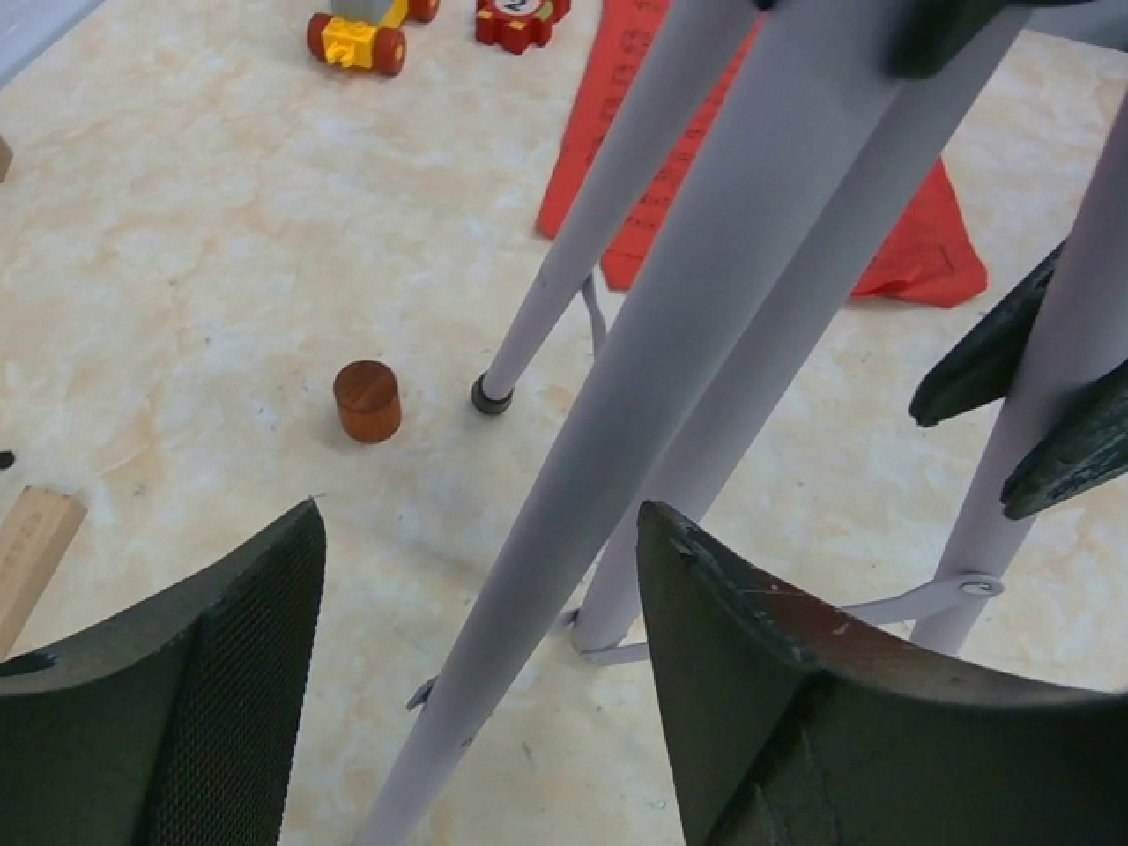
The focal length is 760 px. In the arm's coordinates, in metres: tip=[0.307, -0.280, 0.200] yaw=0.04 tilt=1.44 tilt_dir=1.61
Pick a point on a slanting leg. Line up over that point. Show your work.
Slanting leg: at (813, 92)
Going straight down, the gripper lands at: (496, 717)
Error right in the picture ≈ 0.042 m
Error up in the picture ≈ 0.016 m
Picture right, in the arm's axes = (cos(yaw), sin(yaw)) = (cos(0.04), sin(0.04)) = (0.999, 0.040)
Picture up, in the arm's axes = (-sin(yaw), cos(yaw)) = (-0.040, 0.999)
Move = error right × picture right + error up × picture up = 0.042 × (0.999, 0.040) + 0.016 × (-0.040, 0.999) = (0.041, 0.018) m
Goal = tip + move = (0.307, -0.280) + (0.041, 0.018) = (0.348, -0.262) m
Length of the move = √(0.041² + 0.018²) = 0.045 m
Already lined up (within 0.02 m)? 0.045 ≥ 0.02, so no
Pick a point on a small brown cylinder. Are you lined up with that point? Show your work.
Small brown cylinder: at (367, 397)
Going straight down, the gripper lands at: (496, 717)
Error right in the picture ≈ -0.056 m
Error up in the picture ≈ 0.131 m
Picture right, in the arm's axes = (cos(yaw), sin(yaw)) = (cos(0.04), sin(0.04)) = (0.999, 0.040)
Picture up, in the arm's axes = (-sin(yaw), cos(yaw)) = (-0.040, 0.999)
Move = error right × picture right + error up × picture up = -0.056 × (0.999, 0.040) + 0.131 × (-0.040, 0.999) = (-0.061, 0.129) m
Goal = tip + move = (0.307, -0.280) + (-0.061, 0.129) = (0.246, -0.151) m
Length of the move = √((-0.061)² + 0.129²) = 0.143 m
Lined up (within 0.02 m)? 0.143 ≥ 0.02, so no
